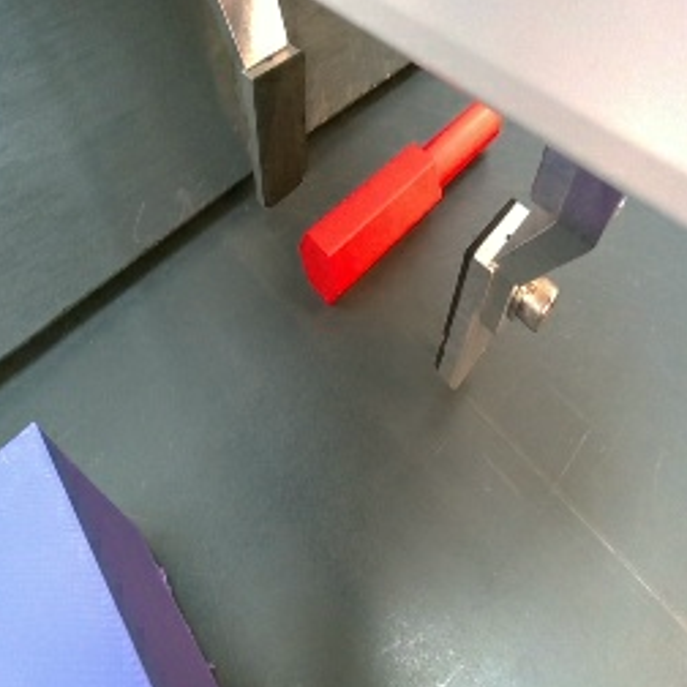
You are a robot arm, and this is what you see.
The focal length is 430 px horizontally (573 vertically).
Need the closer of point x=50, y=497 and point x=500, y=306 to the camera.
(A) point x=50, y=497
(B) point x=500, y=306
A

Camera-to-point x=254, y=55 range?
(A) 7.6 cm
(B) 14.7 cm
B

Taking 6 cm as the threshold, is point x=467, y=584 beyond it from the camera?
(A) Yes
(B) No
A

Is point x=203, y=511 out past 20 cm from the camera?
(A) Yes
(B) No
B

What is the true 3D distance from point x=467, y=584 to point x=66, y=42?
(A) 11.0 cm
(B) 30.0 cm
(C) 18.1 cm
C

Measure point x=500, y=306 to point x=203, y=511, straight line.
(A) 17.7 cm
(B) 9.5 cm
B

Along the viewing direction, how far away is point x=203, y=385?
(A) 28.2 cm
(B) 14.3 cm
B

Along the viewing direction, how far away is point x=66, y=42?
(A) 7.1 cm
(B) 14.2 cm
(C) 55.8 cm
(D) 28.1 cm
B

